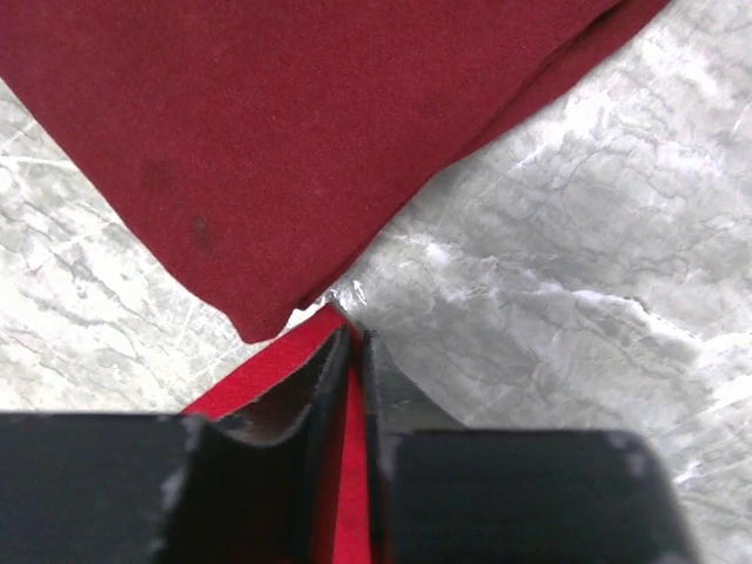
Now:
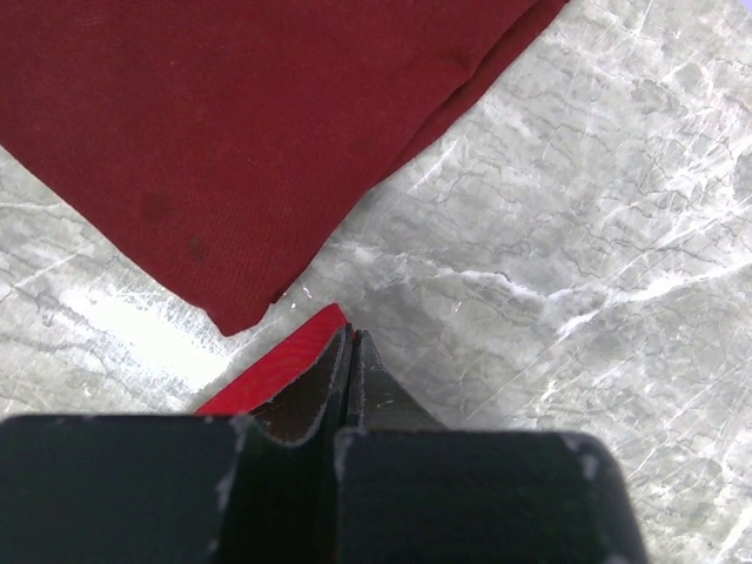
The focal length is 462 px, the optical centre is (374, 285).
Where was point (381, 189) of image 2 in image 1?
[470, 166]
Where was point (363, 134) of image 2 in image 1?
[440, 84]
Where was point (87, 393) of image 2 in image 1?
[117, 375]
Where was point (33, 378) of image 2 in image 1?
[68, 351]
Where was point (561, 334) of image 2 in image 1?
[720, 398]
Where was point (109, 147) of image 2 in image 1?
[111, 96]
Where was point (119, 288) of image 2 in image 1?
[150, 265]
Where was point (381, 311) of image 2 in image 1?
[453, 331]
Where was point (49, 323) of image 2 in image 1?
[83, 295]
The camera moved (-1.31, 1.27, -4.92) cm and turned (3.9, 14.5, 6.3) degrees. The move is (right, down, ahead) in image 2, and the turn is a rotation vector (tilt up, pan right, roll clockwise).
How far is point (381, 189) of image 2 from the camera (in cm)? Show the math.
Same point in image 1: (470, 166)
Lens distortion: small
Without the rotation = (470, 166) rotated by (-3.9, -14.5, -6.3) degrees = (340, 198)
Disparity in x = 340 − 381 = -41 px
Pixels from centre = 340 − 374 = -34 px
Depth = (focal length × move right − pixels from centre × move ahead) / disparity = (462 × (-1.31) − (-34) × (-4.92)) / (-41) = (-605.22 − 167.28) / (-41) = -772.5 / (-41) = 18.8 cm
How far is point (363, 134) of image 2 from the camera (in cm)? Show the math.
Same point in image 1: (440, 84)
Lens distortion: small
Without the rotation = (440, 84) rotated by (-3.9, -14.5, -6.3) degrees = (302, 121)
Disparity in x = 302 − 363 = -61 px
Pixels from centre = 302 − 374 = -72 px
Depth = (focal length × move right − pixels from centre × move ahead) / disparity = (462 × (-1.31) − (-72) × (-4.92)) / (-61) = (-605.22 − 354.24) / (-61) = -959.46 / (-61) = 15.7 cm
